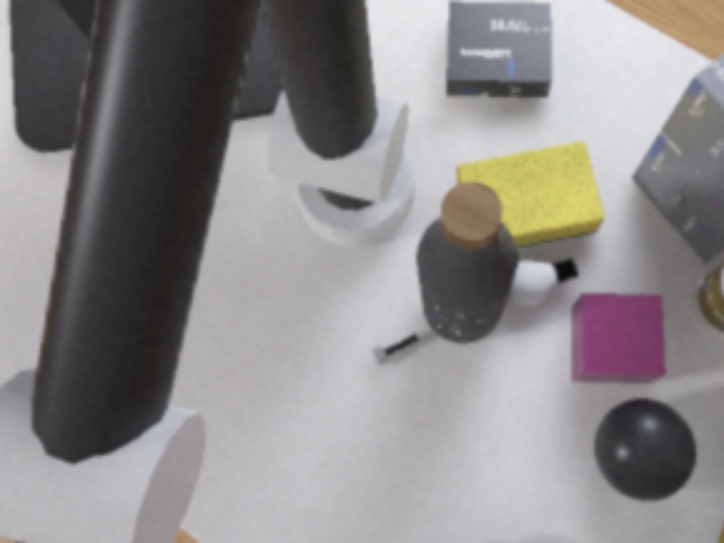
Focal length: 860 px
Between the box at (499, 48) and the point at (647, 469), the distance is 32 centimeters.
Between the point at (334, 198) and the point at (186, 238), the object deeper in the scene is the point at (334, 198).
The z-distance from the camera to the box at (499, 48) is 64 centimeters.
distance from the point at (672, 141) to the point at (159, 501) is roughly 38 centimeters
